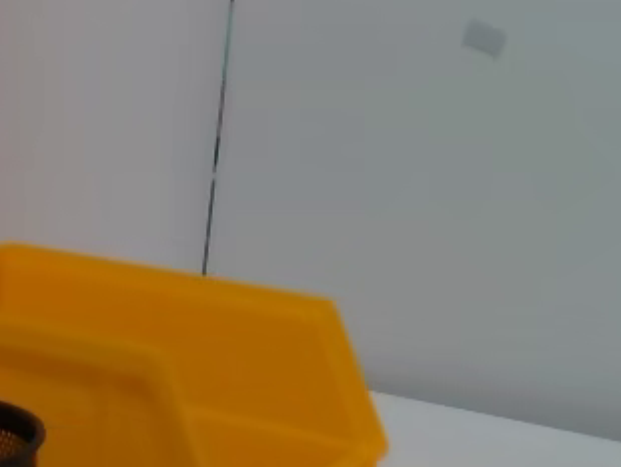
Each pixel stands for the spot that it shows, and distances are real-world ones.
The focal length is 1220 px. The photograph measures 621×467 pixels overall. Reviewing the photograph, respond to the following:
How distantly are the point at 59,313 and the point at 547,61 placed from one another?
398 millimetres

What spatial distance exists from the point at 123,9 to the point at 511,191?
0.29 metres

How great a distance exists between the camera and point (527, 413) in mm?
860

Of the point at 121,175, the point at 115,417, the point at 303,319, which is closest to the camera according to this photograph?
the point at 115,417

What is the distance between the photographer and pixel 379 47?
873 mm

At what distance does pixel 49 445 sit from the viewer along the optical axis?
465 mm

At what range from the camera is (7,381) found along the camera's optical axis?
1.544ft

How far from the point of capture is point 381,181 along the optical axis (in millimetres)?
881

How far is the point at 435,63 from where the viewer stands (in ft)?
2.83

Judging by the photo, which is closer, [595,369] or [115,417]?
[115,417]

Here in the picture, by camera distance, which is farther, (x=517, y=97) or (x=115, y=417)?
(x=517, y=97)

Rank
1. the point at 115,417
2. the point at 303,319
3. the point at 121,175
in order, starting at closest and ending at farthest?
the point at 115,417 < the point at 303,319 < the point at 121,175

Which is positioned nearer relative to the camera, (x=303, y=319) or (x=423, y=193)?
(x=303, y=319)

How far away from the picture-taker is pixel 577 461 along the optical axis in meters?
0.75

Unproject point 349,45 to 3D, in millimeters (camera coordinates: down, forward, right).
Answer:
(-137, 879, 28)

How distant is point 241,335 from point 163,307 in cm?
4.2

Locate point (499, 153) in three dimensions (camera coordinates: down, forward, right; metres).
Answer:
(-0.056, 0.853, 0.133)

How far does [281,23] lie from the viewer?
893 mm

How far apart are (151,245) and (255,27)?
0.18 m

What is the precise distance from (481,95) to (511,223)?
9.4 cm

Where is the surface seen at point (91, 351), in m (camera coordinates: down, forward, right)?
(0.042, 0.451, -0.078)

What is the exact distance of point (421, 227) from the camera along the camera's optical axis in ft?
2.87

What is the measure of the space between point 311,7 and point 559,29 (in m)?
0.18
